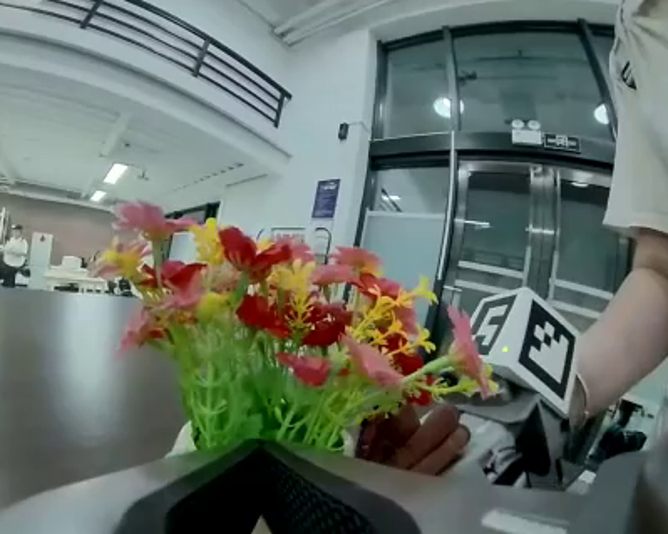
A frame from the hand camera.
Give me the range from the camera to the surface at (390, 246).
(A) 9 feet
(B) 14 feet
(A)

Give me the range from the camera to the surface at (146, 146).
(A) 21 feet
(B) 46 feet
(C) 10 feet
(C)

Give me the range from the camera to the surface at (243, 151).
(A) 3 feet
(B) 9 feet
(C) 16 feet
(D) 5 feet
(B)

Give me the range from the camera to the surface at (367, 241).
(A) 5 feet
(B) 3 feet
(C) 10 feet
(C)

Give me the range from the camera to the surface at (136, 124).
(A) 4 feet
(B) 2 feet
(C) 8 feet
(C)

